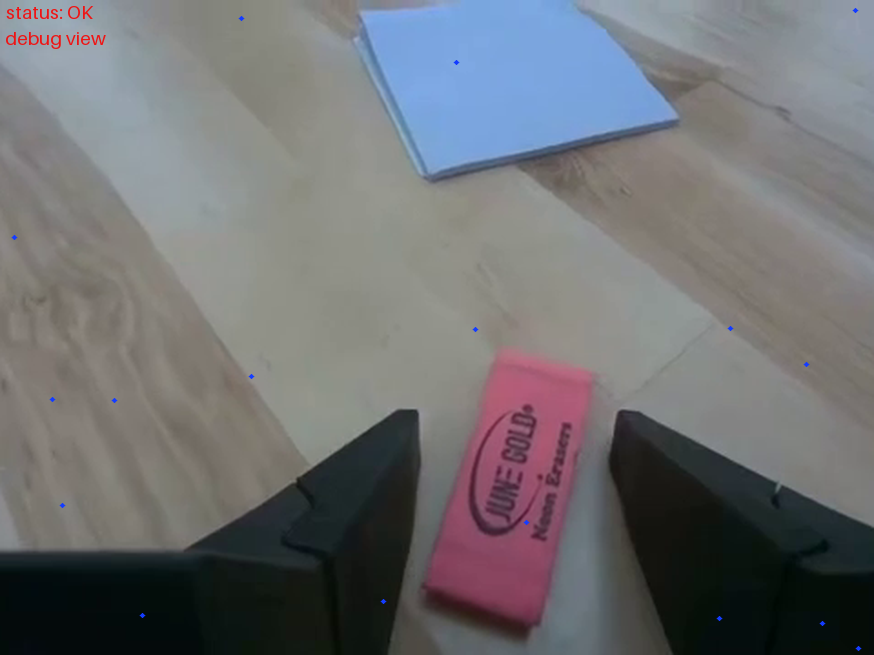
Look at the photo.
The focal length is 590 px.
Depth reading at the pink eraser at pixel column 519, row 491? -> 9.5 centimeters.
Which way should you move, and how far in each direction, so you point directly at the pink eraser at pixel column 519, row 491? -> 0.1 centimeters to the left, 0.2 centimeters down.
